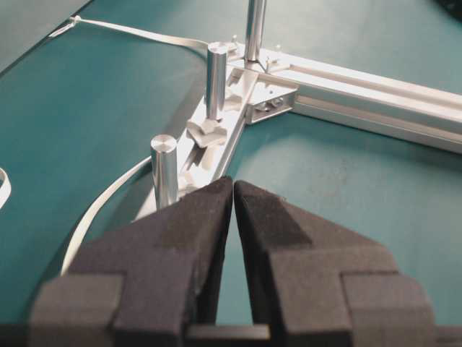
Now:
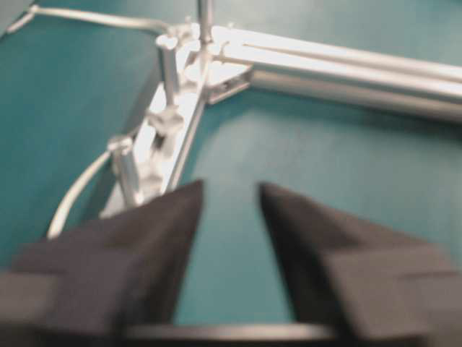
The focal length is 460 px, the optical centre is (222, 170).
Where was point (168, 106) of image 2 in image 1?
[210, 119]
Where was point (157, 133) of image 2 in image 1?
[197, 144]
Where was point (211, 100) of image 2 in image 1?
[251, 121]
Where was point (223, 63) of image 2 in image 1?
[266, 85]
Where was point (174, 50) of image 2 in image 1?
[225, 56]
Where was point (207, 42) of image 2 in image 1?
[253, 61]
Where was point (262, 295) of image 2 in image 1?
hidden
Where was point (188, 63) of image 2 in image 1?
[230, 81]
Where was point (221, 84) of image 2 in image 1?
[264, 104]
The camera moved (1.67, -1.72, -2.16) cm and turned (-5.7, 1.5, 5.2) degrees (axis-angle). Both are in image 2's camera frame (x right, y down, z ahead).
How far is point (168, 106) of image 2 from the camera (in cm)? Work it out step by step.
Match in image 1: (210, 119)
Lens distortion: small
Corrected for the turn = (210, 119) rotated by (5.7, -1.5, -5.2) degrees = (191, 74)
Shift in y = 74 - 106 = -32 px
Pixels from centre = 74 - 170 = -96 px
Depth = (focal length * move down - pixels from centre * move ahead) / shift = (460 * (-1.72) - (-96) * (-2.16)) / (-32) = (-791.2 - 207.36) / (-32) = -998.56 / (-32) = 31.2 cm
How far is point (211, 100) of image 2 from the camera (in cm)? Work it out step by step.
Match in image 1: (251, 121)
Lens distortion: small
Corrected for the turn = (251, 121) rotated by (5.7, -1.5, -5.2) degrees = (233, 72)
Shift in y = 72 - 100 = -28 px
Pixels from centre = 72 - 170 = -98 px
Depth = (focal length * move down - pixels from centre * move ahead) / shift = (460 * (-1.72) - (-98) * (-2.16)) / (-28) = (-791.2 - 211.68) / (-28) = -1002.88 / (-28) = 35.8 cm
